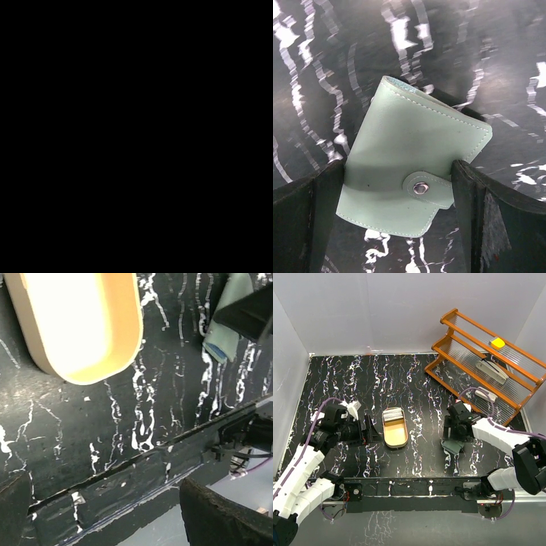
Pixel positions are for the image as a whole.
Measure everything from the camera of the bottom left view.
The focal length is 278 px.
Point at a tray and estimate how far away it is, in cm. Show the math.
Location: (77, 321)
Edges: (21, 328), (142, 328)
Size in the image = 142 - 21 = 121 px
Actual size: about 10.9 cm
Distance from the camera = focal length * actual size / size in the image = 278 * 10.9 / 121 = 25.0 cm
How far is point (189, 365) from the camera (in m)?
0.384
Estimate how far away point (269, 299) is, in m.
0.307
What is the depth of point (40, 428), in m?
0.276
